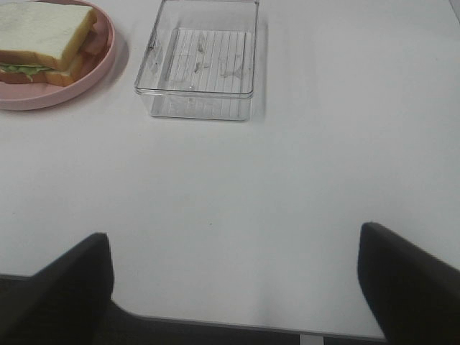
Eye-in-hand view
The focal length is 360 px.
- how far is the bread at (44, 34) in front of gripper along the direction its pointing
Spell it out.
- Thirty-eight centimetres
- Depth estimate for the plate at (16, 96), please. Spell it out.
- Forty-four centimetres
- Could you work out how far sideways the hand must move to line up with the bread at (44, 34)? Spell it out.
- Twenty-two centimetres left
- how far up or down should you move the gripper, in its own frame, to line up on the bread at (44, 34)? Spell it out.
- Six centimetres up
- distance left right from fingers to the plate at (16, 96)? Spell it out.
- Twenty-five centimetres left
